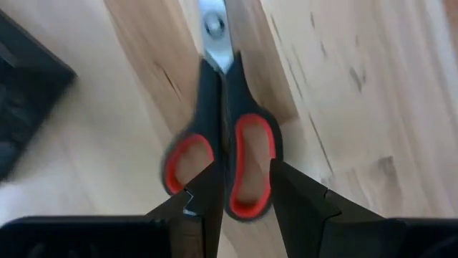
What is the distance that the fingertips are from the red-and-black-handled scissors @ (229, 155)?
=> Something like 3.2 centimetres.
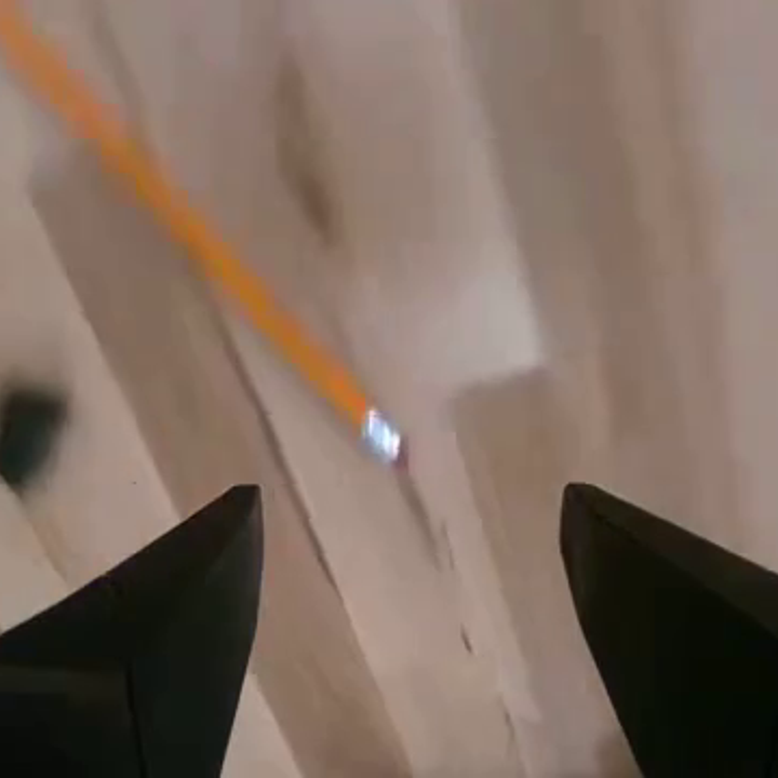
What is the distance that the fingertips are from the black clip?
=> Something like 16.8 centimetres.
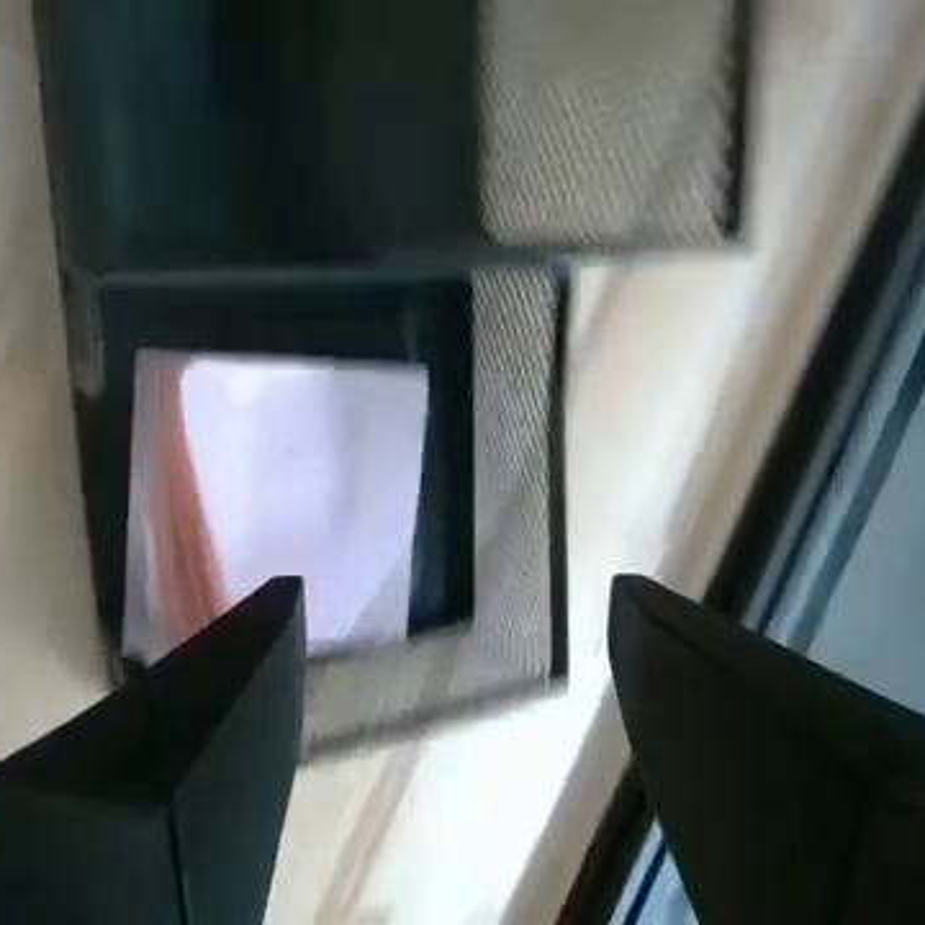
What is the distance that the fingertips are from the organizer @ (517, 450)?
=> Something like 14.1 centimetres.
